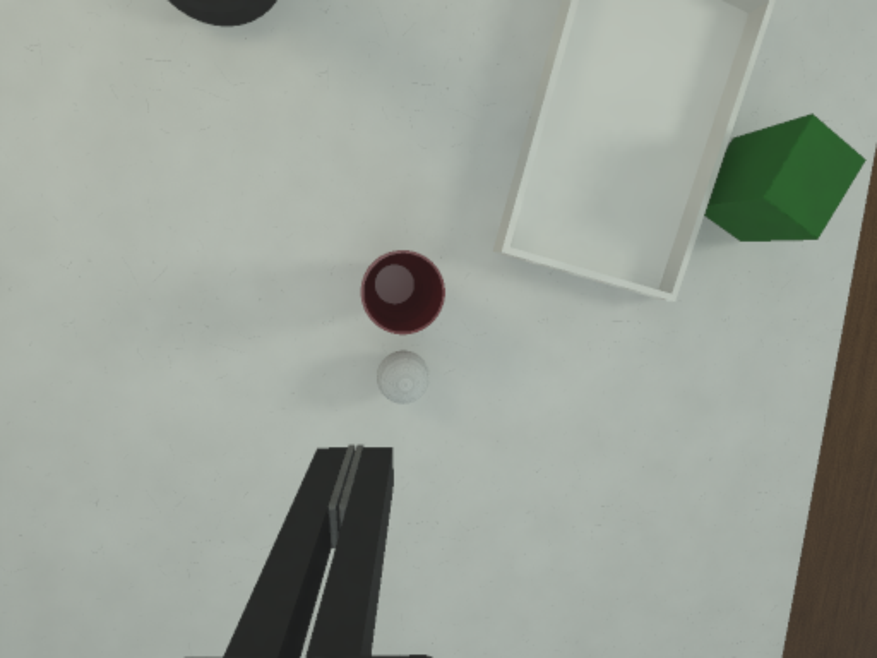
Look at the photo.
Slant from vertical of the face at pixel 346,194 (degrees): 90 deg
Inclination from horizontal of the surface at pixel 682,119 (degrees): 0 deg
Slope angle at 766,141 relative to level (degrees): 90 deg
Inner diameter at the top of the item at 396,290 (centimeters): 4.7 centimetres
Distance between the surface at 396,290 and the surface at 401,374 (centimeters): 6.6 centimetres
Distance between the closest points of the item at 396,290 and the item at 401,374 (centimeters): 2.7 centimetres
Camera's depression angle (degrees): 76 deg
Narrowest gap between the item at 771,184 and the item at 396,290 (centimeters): 23.2 centimetres
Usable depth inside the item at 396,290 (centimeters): 7.1 centimetres
